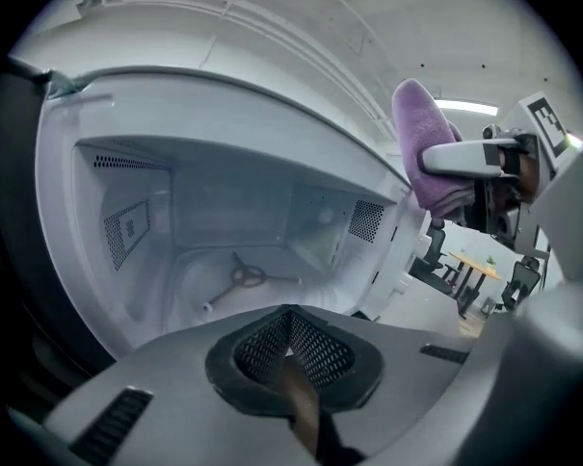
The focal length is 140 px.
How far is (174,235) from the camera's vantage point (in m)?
0.26

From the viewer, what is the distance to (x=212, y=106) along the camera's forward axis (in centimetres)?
4.6

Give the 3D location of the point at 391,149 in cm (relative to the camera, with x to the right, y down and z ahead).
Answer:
(244.9, -203.8, 288.7)

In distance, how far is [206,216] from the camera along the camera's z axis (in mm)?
298

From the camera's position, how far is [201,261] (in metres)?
0.26

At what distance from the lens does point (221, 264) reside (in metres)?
0.27

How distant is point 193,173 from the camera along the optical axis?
244 mm

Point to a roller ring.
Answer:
(243, 273)

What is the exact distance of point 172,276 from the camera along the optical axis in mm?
199

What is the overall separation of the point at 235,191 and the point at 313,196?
0.17m

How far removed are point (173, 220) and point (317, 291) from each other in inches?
12.46

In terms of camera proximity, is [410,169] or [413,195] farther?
[413,195]

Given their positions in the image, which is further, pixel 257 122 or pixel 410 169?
pixel 410 169

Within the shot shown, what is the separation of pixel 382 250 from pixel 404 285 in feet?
0.30

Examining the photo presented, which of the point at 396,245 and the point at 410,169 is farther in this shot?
the point at 396,245

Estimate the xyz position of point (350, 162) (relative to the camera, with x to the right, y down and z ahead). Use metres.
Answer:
(0.044, -0.053, 0.099)

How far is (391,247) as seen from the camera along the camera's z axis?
210mm

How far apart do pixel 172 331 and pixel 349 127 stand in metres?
3.47

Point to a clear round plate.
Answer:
(269, 298)
